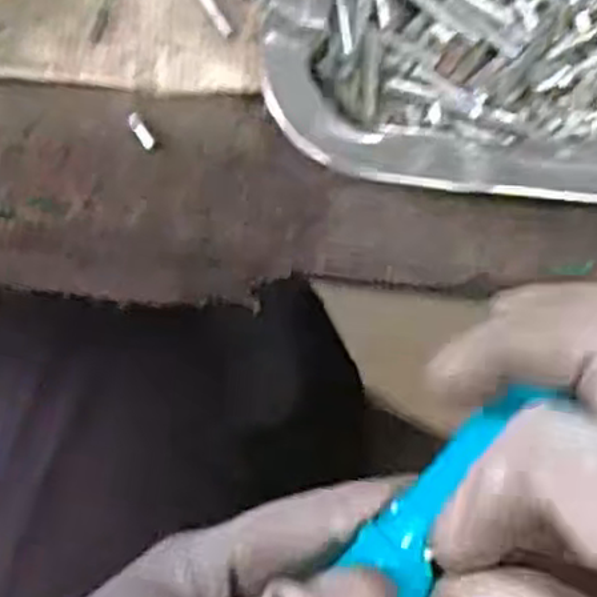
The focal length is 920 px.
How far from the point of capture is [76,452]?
359 mm

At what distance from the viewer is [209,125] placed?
0.283 m

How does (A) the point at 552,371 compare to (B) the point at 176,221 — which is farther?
(B) the point at 176,221

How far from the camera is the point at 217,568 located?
0.818 ft

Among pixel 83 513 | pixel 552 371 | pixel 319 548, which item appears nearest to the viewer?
pixel 552 371

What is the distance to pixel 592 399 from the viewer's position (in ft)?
0.693

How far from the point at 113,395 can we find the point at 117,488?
35 mm

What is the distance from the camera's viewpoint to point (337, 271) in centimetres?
27.7

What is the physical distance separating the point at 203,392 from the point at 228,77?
0.126m

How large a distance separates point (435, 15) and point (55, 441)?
0.217 metres

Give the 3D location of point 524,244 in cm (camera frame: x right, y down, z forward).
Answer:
(6.8, -1.6, 27.5)

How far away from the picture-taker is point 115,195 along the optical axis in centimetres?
27.8

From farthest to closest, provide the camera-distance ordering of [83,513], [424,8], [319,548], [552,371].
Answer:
1. [83,513]
2. [424,8]
3. [319,548]
4. [552,371]

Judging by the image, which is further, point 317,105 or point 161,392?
point 161,392

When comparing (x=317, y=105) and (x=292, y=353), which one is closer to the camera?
(x=317, y=105)

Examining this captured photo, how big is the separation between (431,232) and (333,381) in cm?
12.3

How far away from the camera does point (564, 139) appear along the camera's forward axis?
0.271 metres

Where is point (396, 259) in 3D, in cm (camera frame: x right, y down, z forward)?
(3.0, -1.2, 27.6)

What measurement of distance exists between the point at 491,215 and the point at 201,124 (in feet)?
0.302

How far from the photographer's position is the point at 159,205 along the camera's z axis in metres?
0.277

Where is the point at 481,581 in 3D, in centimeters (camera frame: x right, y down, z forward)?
(4.6, 7.2, 22.7)

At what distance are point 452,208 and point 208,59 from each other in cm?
9.0

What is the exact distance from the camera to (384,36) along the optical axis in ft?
0.909
